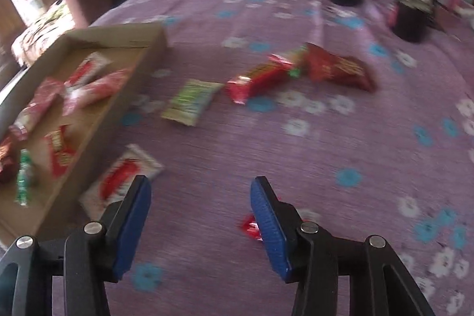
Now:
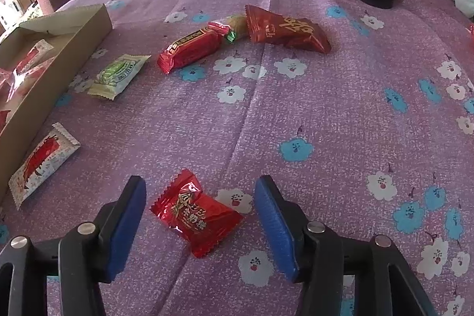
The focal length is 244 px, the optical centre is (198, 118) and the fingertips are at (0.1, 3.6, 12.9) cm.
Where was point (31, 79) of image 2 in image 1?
[93, 94]
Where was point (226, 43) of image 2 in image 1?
[288, 77]
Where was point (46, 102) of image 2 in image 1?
[117, 122]
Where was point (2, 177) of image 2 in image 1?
[73, 195]
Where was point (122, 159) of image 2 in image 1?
[206, 182]
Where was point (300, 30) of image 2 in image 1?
[351, 71]
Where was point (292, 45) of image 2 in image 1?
[343, 83]
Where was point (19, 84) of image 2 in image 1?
[76, 98]
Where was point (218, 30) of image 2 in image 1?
[285, 66]
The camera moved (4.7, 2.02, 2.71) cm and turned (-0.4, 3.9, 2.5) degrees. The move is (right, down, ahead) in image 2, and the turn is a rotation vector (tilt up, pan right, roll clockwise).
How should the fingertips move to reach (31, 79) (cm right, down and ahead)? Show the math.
Same point in image 1: (93, 94)
Lens distortion: too large to triangulate
Depth ≈ 22.3 cm
Right of the camera ≈ -18.6 cm
Down from the camera ≈ -4.4 cm
From the fingertips = (right, down, depth) − fingertips = (-18.6, -4.4, 22.3) − (0.1, 3.6, 12.9) = (-18.7, -8.0, 9.4) cm
If I closed now, would that point be between the fingertips? no
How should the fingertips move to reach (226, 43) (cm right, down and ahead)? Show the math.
Same point in image 1: (288, 77)
Lens distortion: too large to triangulate
Depth ≈ 21.8 cm
Right of the camera ≈ 2.6 cm
Down from the camera ≈ -6.9 cm
From the fingertips = (right, down, depth) − fingertips = (2.6, -6.9, 21.8) − (0.1, 3.6, 12.9) = (2.5, -10.5, 8.9) cm
If I closed now, would that point be between the fingertips? no
